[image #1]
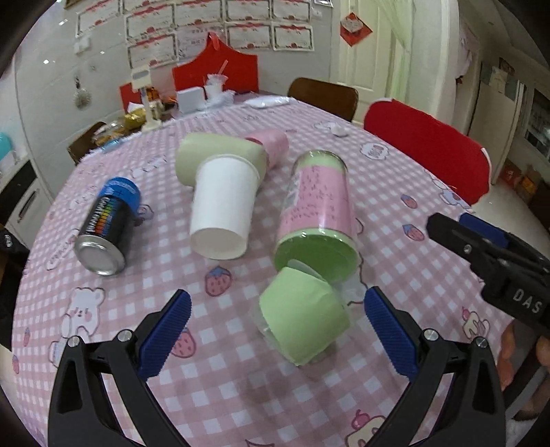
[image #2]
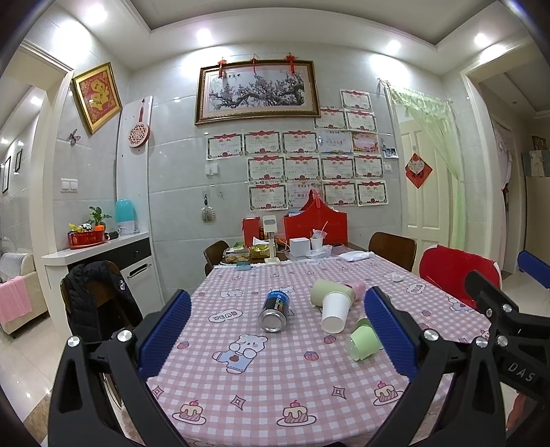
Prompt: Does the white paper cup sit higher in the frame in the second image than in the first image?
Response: no

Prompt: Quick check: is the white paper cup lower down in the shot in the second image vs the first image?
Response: yes

